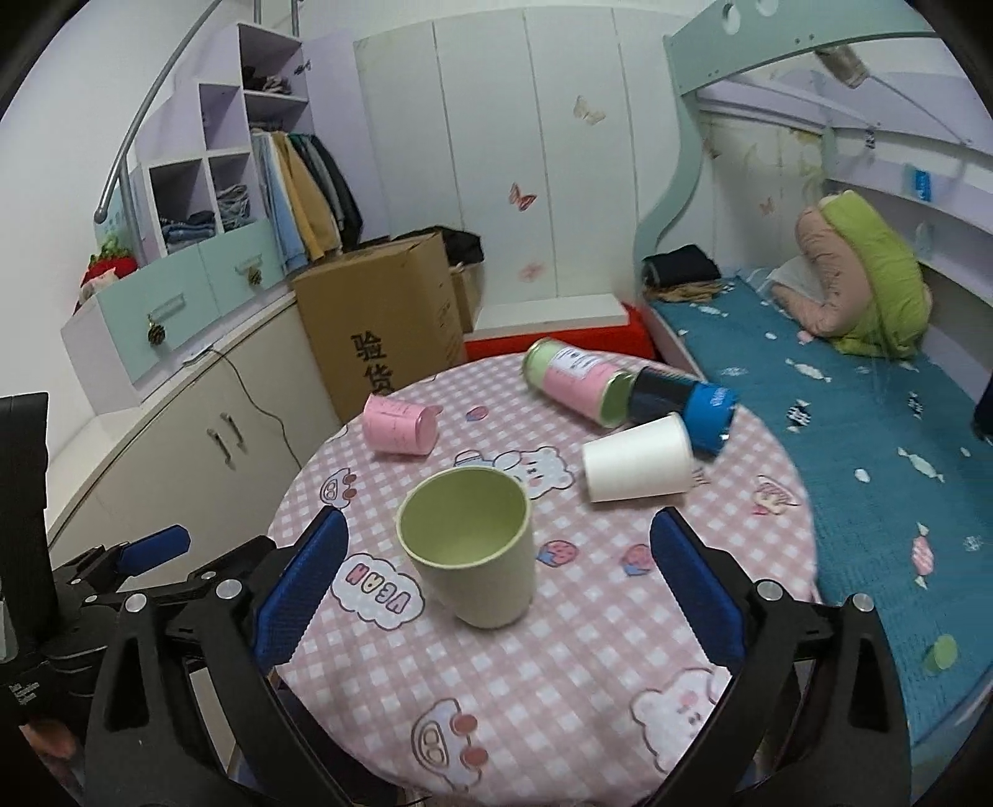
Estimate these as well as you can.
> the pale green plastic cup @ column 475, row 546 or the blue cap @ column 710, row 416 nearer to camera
the pale green plastic cup
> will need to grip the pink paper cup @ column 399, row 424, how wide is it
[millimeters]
around 62 mm
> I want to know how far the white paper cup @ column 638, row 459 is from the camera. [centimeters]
around 29.5 cm
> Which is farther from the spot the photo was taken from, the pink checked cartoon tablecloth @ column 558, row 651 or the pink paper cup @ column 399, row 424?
the pink paper cup
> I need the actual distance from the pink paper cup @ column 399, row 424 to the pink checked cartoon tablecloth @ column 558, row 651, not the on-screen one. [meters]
around 0.275 m
